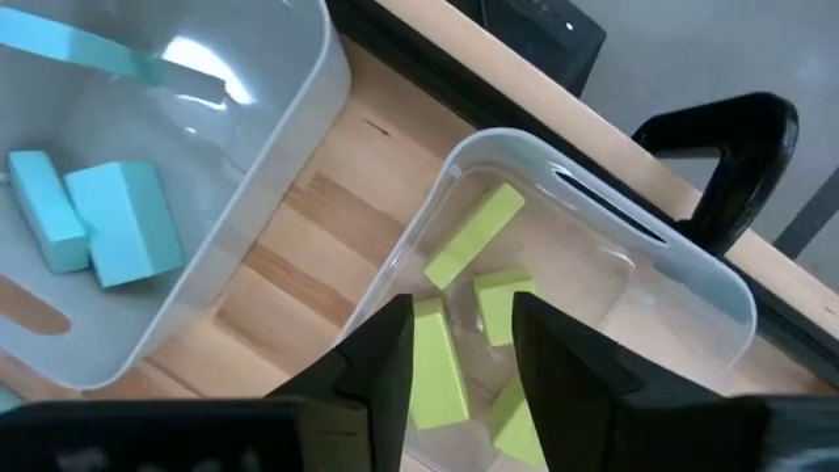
Based on the wrist camera, what up or down move of the end effector aligns it with the blue block at 114,189? Reply in plain English.
In the gripper's frame, the blue block at 114,189's up/down displacement from the approach line is 3 mm up.
do i go right to grab the blue block at 114,189?
No.
Test item: indicate whether the yellow-green block at 502,202 is located left or right of the gripper. Reply in plain English.
With respect to the fingers, the yellow-green block at 502,202 is located on the right.
Looking down the gripper's axis, how far ahead of the tips is the yellow-green block at 502,202? Reply in plain English.
The forward offset of the yellow-green block at 502,202 from the gripper's fingertips along the tool axis is 106 mm.
The blue block at 114,189: still ahead of the fingertips after they advance 70 mm in the direction they face?
Yes.
